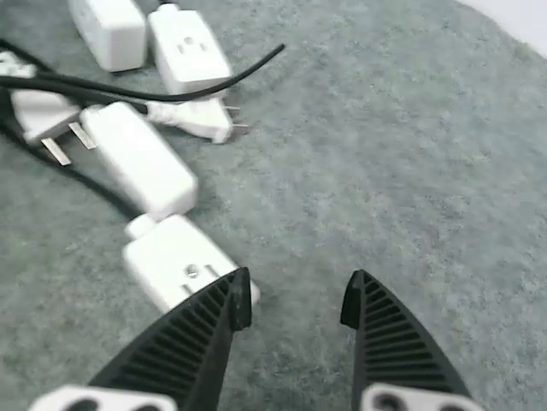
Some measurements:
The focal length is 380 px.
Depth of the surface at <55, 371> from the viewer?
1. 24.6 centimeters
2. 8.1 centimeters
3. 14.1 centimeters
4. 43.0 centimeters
3
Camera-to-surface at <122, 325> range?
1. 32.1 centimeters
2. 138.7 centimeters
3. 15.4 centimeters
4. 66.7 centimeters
3
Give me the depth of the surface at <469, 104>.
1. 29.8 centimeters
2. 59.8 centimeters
1
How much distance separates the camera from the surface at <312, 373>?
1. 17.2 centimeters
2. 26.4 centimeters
1
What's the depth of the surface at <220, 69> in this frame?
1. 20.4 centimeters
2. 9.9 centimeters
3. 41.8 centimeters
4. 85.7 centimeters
1
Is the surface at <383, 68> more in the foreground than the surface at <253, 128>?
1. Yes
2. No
2
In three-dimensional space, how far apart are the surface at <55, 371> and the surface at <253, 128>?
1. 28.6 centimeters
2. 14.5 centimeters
2
